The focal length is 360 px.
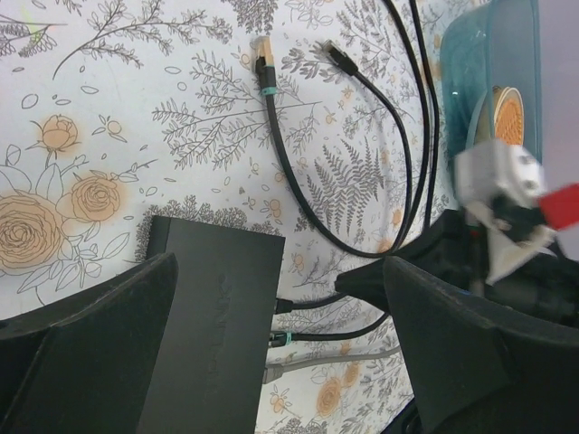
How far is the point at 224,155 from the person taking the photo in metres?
0.27

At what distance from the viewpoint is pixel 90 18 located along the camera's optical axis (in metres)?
0.20

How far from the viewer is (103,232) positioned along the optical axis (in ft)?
0.69

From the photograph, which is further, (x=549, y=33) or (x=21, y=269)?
(x=549, y=33)

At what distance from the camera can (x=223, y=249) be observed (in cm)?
24.1

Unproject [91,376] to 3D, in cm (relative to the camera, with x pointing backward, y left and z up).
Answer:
(-8.5, 4.6, -3.8)

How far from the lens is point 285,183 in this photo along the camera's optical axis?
311 mm

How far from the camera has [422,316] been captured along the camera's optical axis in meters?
0.11

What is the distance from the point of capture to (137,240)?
0.738 ft

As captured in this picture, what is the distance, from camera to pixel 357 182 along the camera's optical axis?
387mm

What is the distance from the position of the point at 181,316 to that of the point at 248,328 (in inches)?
2.27

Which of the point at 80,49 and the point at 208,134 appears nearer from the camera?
the point at 80,49

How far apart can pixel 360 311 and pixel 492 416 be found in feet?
1.12

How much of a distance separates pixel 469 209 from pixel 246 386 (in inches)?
7.74

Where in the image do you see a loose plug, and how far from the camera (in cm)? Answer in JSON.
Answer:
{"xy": [262, 56], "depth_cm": 27.9}

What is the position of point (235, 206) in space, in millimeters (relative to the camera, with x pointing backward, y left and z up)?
(-276, 36, 11)

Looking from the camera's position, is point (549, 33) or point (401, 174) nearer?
point (401, 174)

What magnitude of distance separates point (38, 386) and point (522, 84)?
766mm
